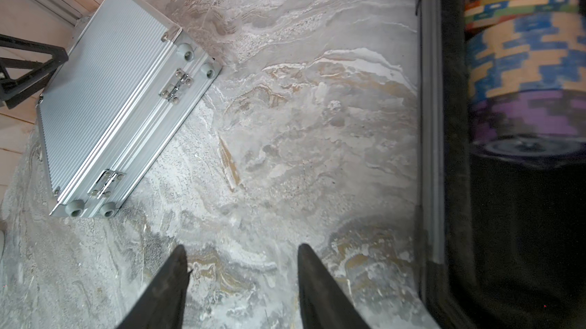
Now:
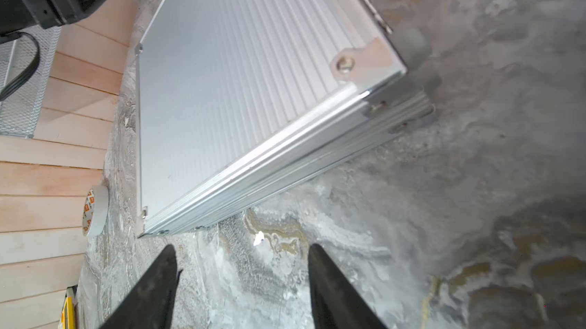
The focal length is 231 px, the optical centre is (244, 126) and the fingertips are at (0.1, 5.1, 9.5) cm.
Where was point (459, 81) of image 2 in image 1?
[315, 147]
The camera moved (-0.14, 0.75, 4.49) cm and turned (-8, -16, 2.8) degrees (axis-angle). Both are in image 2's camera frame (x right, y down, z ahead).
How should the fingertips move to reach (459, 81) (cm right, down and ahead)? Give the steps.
Match in image 1: (315, 147)
Lens distortion: small
With the camera's turn undone = (315, 147) rotated by (8, 16, -2.8) degrees = (395, 109)
Disparity in x = 395 - 459 = -64 px
Pixels from centre = 395 - 244 = 151 px
Depth = (focal length * move right - pixels from centre * move ahead) / disparity = (231 * (-0.14) - 151 * 4.49) / (-64) = (-32.34 - 677.99) / (-64) = -710.33 / (-64) = 11.1 cm
Right of the camera ≈ 10.4 cm
Down from the camera ≈ -2.0 cm
From the fingertips = (right, down, depth) - fingertips = (10.4, -2.0, 11.1) - (0.1, 5.1, 9.5) = (10.3, -7.1, 1.6) cm
Between the fingers? no
